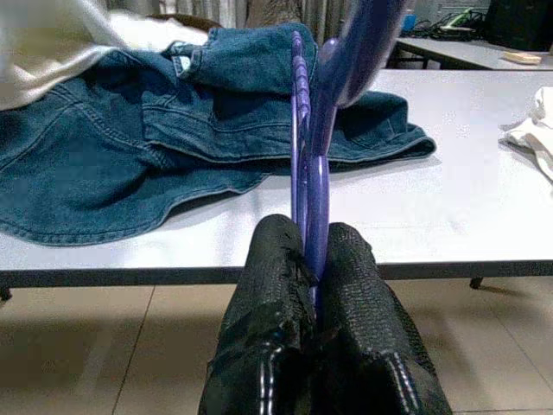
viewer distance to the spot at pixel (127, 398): 82.9 cm.
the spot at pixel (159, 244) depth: 24.5 cm.
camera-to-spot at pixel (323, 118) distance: 6.6 cm.
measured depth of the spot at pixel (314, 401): 6.0 cm.
